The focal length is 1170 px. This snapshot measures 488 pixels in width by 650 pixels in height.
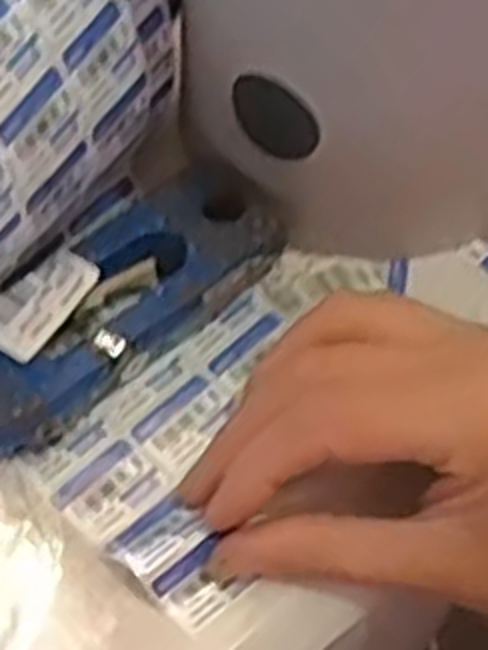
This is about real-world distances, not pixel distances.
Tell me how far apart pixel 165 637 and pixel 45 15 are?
0.599 ft

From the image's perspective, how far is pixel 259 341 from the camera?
400 mm

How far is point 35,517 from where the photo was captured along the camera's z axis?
350 millimetres

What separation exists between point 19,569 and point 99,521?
1.18 inches

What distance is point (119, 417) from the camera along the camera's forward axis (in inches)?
14.83

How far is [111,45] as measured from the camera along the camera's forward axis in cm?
36.5

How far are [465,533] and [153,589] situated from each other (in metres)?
0.091

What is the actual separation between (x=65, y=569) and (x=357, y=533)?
87 mm

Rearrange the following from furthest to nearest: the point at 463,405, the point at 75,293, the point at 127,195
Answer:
the point at 127,195 → the point at 75,293 → the point at 463,405

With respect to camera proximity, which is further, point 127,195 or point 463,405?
point 127,195

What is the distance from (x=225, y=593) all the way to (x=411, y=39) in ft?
0.554

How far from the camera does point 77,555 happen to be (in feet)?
1.135

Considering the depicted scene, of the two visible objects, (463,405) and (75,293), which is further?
(75,293)

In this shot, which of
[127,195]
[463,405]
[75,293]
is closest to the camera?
[463,405]

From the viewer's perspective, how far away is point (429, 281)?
1.368 feet

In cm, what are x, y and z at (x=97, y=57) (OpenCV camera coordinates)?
(-4.4, -7.9, 35.8)

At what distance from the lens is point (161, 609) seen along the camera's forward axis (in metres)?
0.340

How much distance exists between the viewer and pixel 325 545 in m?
0.337

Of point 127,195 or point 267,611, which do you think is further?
point 127,195

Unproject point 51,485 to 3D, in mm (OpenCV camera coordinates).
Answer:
(-60, 50, 359)

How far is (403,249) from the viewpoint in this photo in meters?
0.427

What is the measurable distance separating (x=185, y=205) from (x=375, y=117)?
2.67 inches

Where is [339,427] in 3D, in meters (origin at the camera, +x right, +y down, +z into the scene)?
(0.026, 0.028, 0.322)
